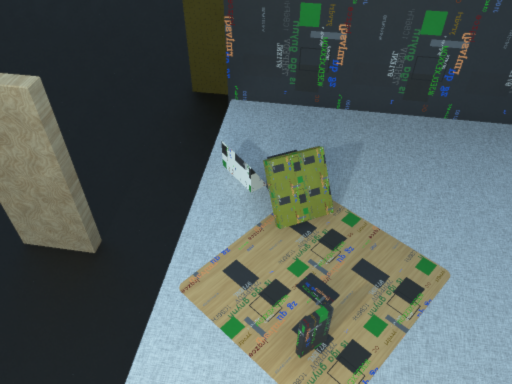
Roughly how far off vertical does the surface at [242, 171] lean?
0°
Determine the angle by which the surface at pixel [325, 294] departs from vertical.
90°
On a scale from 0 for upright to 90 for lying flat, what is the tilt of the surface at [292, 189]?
32°
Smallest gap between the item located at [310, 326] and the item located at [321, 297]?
0.060 m
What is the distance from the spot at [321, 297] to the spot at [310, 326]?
0.178 m
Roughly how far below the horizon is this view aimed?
44°
